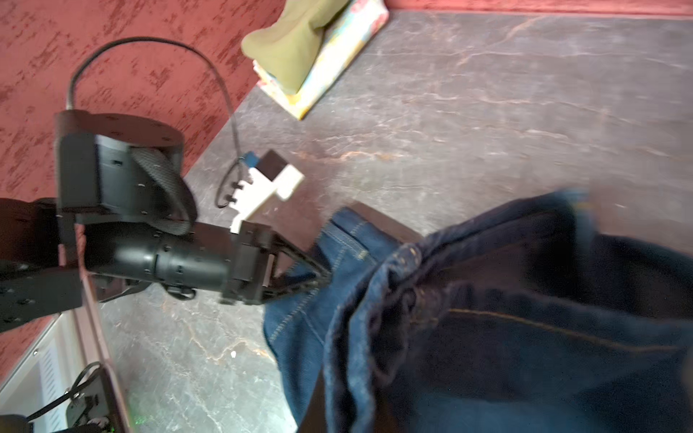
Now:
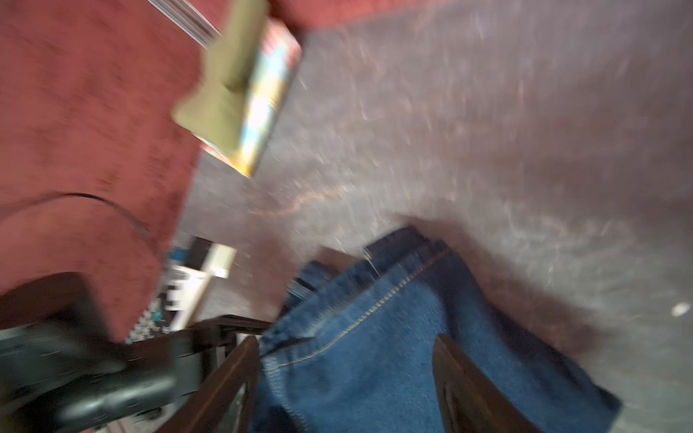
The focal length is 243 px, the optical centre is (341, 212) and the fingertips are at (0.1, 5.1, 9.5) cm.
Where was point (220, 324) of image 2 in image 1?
[276, 234]
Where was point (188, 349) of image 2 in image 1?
[249, 240]
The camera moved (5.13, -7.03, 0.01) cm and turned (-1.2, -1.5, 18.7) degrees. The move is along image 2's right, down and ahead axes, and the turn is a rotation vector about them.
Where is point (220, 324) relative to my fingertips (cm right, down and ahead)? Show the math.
Same point in image 1: (276, 234)
Lens distortion: small, but non-square pixels can throw off triangulation
Depth ≈ 23.2 cm
Right of the camera ≈ -11.5 cm
Down from the camera ≈ 10.0 cm
From the fingertips = (right, down, depth) − fingertips = (-11.5, 10.0, 23.2) − (0.1, 5.1, 9.5) = (-11.6, 4.9, 13.7) cm
Between the fingers? no
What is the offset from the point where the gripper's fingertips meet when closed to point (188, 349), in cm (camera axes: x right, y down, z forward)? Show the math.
Same point in image 1: (249, 240)
Lens distortion: small, but non-square pixels can throw off triangulation
Depth ≈ 20.7 cm
Right of the camera ≈ -13.0 cm
Down from the camera ≈ 10.9 cm
From the fingertips = (right, down, depth) − fingertips = (-13.0, 10.9, 20.7) − (0.1, 5.1, 9.5) = (-13.1, 5.8, 11.2) cm
Between the fingers? no
